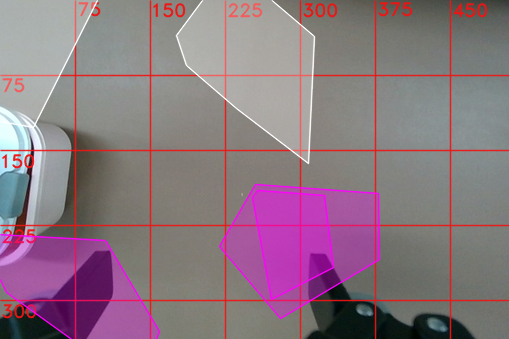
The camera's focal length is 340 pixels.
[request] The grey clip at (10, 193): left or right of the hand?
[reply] left
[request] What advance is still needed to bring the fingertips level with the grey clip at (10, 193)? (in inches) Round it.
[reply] ~12 in
